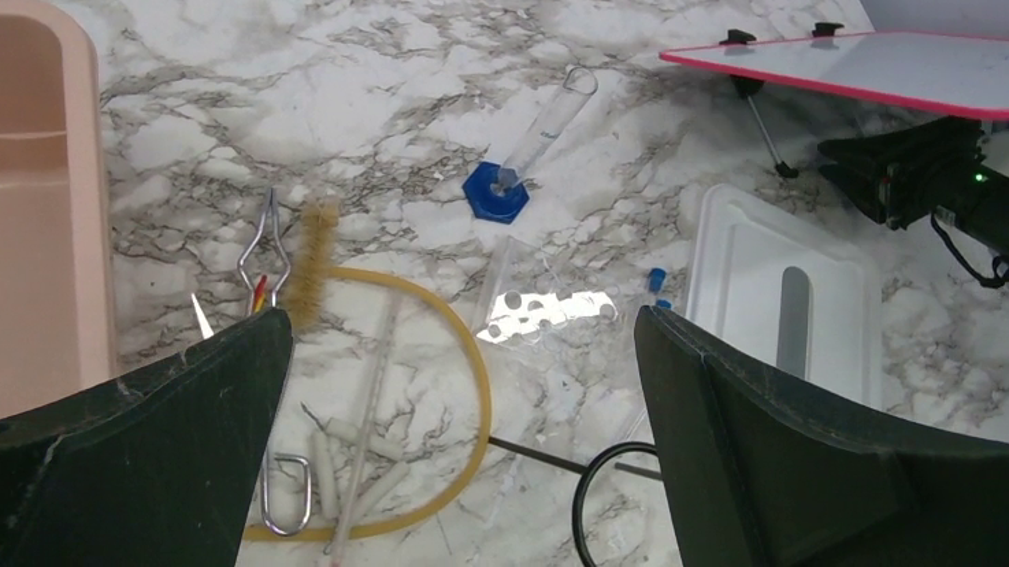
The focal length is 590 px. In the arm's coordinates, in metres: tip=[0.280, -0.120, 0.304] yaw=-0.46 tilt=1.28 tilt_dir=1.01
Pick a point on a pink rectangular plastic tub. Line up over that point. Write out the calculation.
Pink rectangular plastic tub: at (11, 307)
Going straight down, the gripper lands at: (344, 427)
Offset right in the picture: about -0.208 m
Offset up in the picture: about 0.066 m
Picture right, in the arm's axes = (cos(yaw), sin(yaw)) = (cos(-0.46), sin(-0.46)) = (0.896, -0.444)
Picture up, in the arm's axes = (-sin(yaw), cos(yaw)) = (0.444, 0.896)
Move = offset right * picture right + offset up * picture up = -0.208 * (0.896, -0.444) + 0.066 * (0.444, 0.896) = (-0.157, 0.151) m
Target = tip + move = (0.280, -0.120) + (-0.157, 0.151) = (0.123, 0.031) m
Distance to move = sqrt((-0.157)^2 + 0.151^2) = 0.218 m
Lined up already (within 0.02 m)? 0.218 >= 0.02, so no
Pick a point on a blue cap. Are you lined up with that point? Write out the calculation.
Blue cap: at (656, 282)
Going straight down, the gripper lands at: (344, 427)
Offset right in the picture: about 0.254 m
Offset up in the picture: about 0.128 m
Picture right, in the arm's axes = (cos(yaw), sin(yaw)) = (cos(-0.46), sin(-0.46)) = (0.896, -0.444)
Picture up, in the arm's axes = (-sin(yaw), cos(yaw)) = (0.444, 0.896)
Move = offset right * picture right + offset up * picture up = 0.254 * (0.896, -0.444) + 0.128 * (0.444, 0.896) = (0.284, 0.002) m
Target = tip + move = (0.280, -0.120) + (0.284, 0.002) = (0.564, -0.118) m
Distance to move = sqrt(0.284^2 + 0.002^2) = 0.284 m
Lined up (within 0.02 m)? 0.284 >= 0.02, so no
